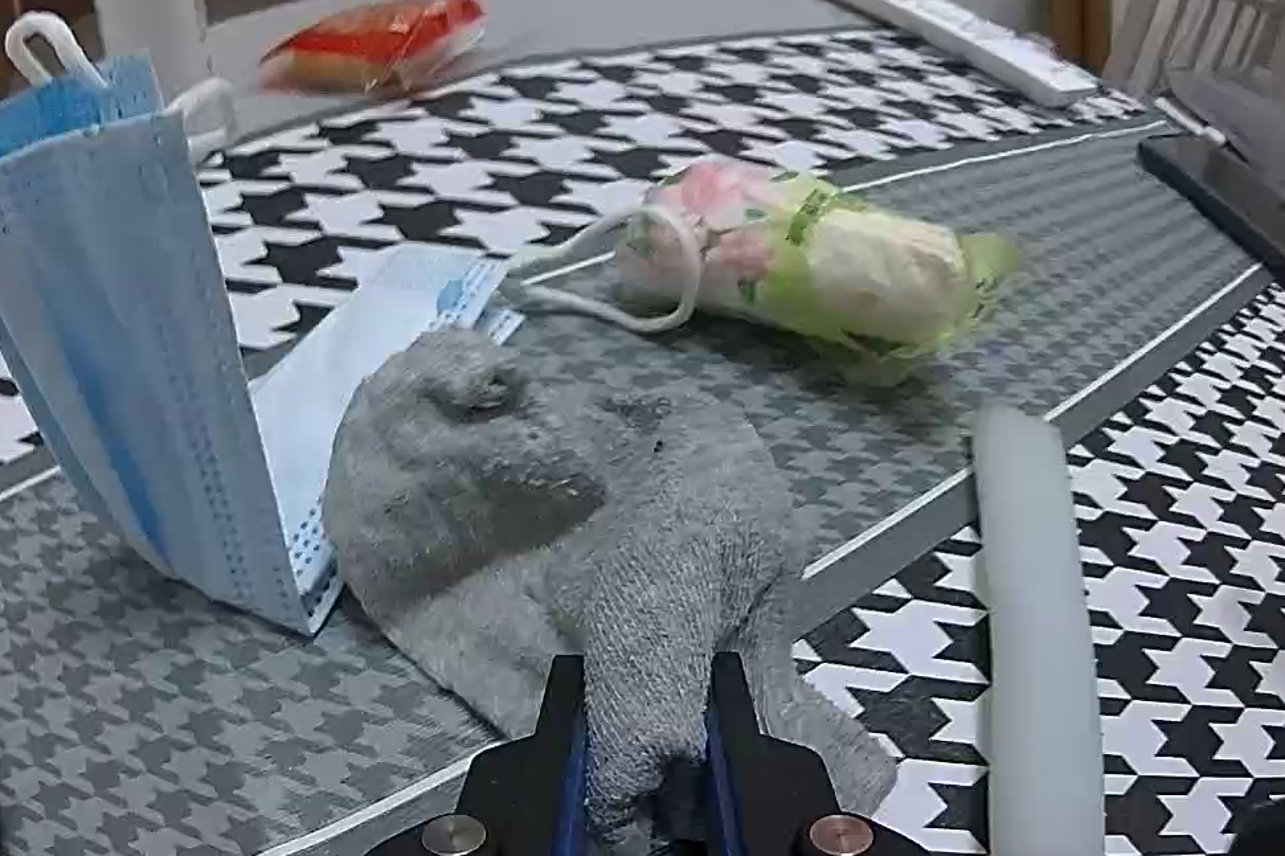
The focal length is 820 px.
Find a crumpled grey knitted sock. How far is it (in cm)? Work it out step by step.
Position in the image: (564, 520)
Endpoints: (475, 715), (777, 461)
Span in pixels = √((777 - 475)² + (715 - 461)²) = 395 px
Actual span ≈ 6.5 cm
Depth = focal length × actual span / span in pixels = 820 × 6.5 / 395 = 13.5 cm
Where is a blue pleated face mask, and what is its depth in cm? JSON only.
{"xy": [134, 342], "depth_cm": 9.4}
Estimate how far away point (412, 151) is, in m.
0.245
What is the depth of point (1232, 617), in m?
0.154
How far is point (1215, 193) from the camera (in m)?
0.289
